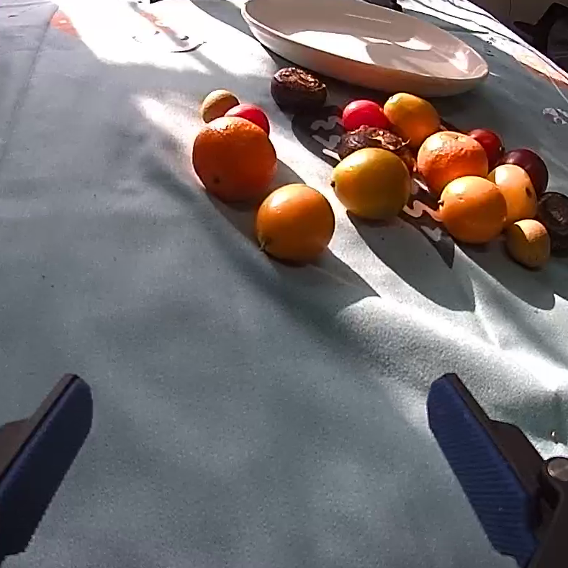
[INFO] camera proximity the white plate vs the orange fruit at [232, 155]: orange fruit
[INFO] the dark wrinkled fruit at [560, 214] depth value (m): 0.236
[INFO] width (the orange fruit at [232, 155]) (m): 0.043
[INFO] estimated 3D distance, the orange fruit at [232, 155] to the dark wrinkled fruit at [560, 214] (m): 0.209
